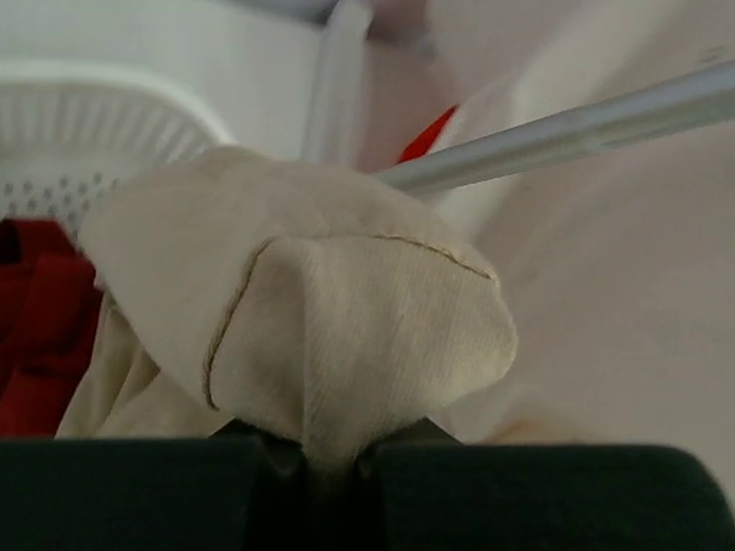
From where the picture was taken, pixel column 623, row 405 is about 33.2 centimeters away.
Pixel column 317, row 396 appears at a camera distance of 8.0 centimeters.
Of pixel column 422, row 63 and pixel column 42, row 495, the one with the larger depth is pixel column 422, row 63.
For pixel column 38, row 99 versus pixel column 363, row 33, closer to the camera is pixel column 38, row 99.
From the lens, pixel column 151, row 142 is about 35.8 centimeters away.
